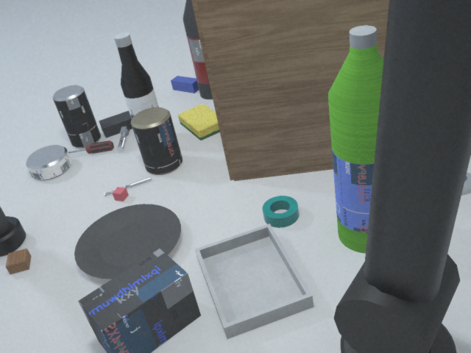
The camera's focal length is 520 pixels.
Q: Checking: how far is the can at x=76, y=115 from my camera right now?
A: 42.5 inches
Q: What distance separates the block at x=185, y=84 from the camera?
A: 49.4 inches
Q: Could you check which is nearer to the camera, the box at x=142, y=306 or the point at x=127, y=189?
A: the box at x=142, y=306
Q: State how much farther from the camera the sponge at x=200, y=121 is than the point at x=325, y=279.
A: 14.6 inches
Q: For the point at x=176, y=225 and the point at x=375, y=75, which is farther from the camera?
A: the point at x=176, y=225
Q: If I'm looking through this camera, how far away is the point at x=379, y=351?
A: 20.2 inches
